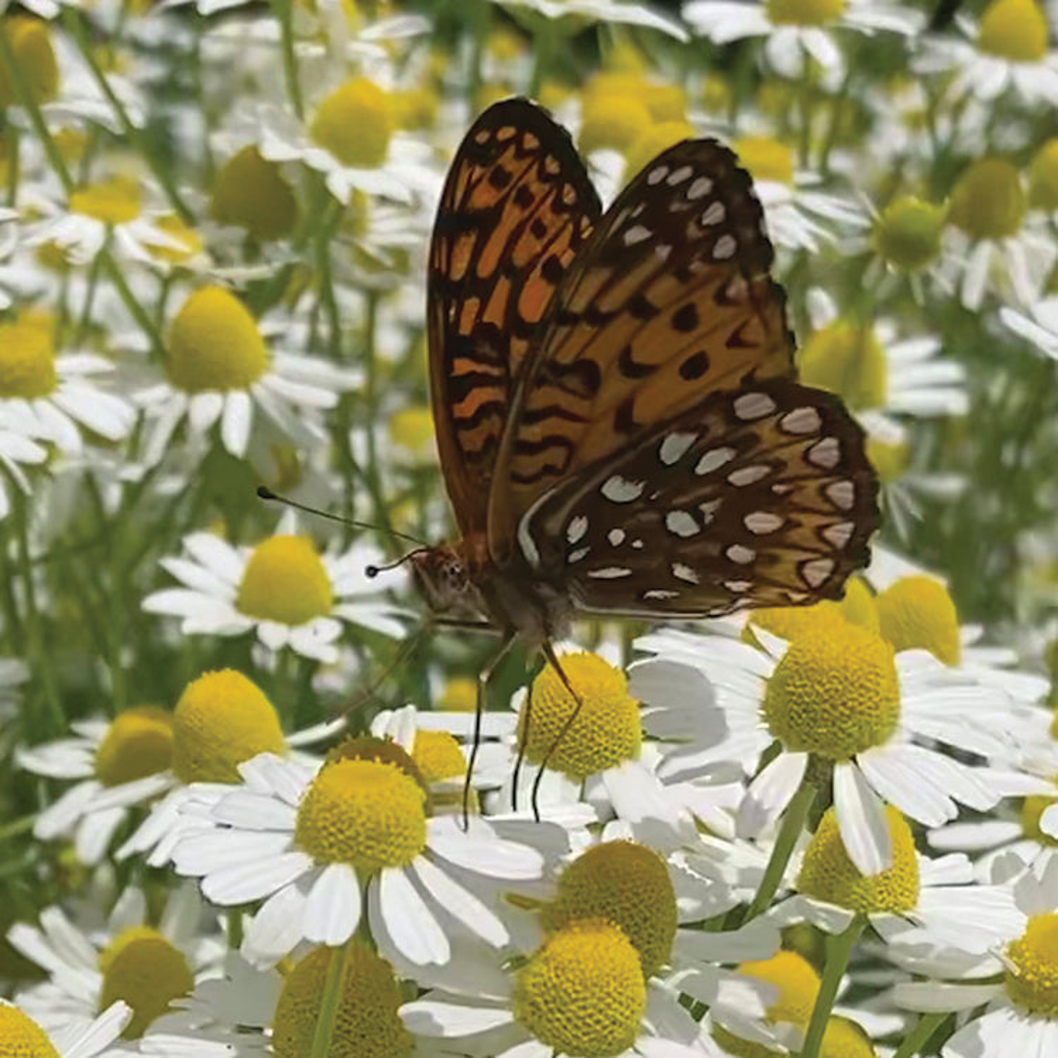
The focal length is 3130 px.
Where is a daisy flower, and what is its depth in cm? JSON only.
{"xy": [851, 730], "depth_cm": 18.5}
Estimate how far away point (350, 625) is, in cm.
24.4
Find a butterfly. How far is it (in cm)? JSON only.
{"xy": [624, 395], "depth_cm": 19.0}
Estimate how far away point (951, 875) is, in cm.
18.4
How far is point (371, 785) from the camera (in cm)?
17.2
